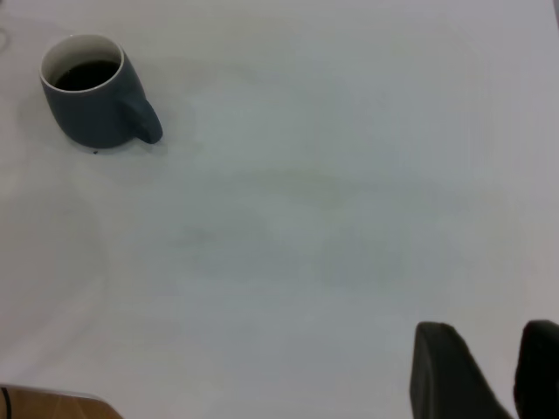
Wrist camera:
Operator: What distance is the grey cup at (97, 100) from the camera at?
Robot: Around 0.521 meters.
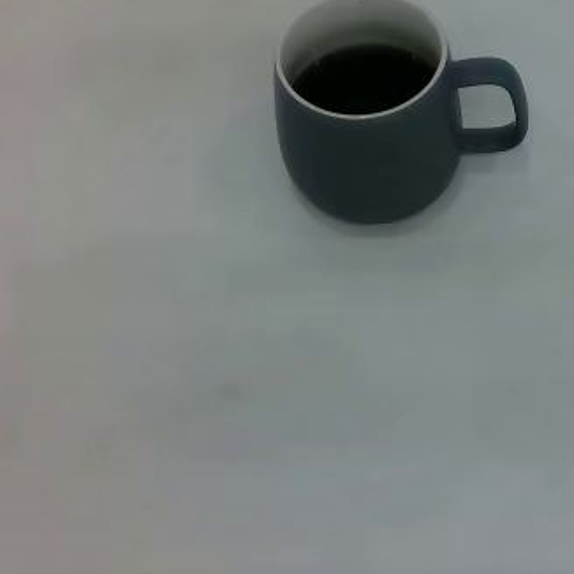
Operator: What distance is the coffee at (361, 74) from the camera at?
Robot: Around 0.569 meters.
